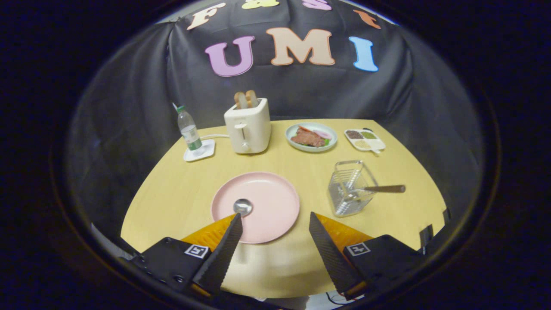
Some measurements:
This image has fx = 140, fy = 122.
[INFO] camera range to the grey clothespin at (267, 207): grey clothespin not visible
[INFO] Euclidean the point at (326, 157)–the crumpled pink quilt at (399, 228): not in frame
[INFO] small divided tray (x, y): (364, 140)
